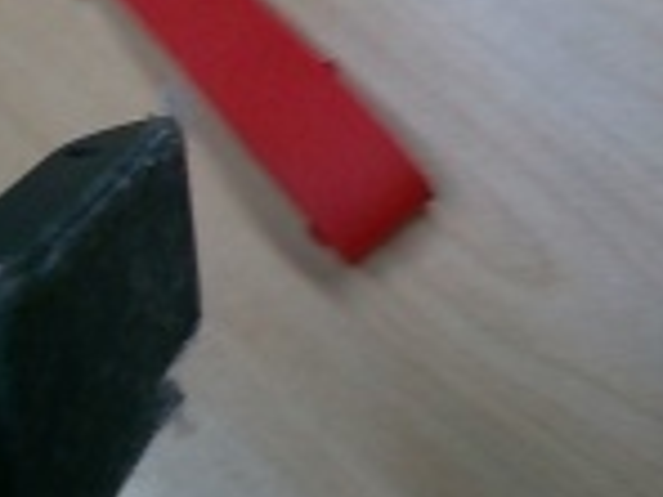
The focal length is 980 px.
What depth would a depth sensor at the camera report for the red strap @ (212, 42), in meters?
0.154
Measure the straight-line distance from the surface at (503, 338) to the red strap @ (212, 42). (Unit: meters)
0.064
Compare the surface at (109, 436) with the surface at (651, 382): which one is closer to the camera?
surface at (109, 436)
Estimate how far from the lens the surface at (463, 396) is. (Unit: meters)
0.134
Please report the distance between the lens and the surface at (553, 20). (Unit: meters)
0.149
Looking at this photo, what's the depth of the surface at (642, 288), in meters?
0.132
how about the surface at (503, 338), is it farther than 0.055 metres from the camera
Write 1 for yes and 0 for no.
1
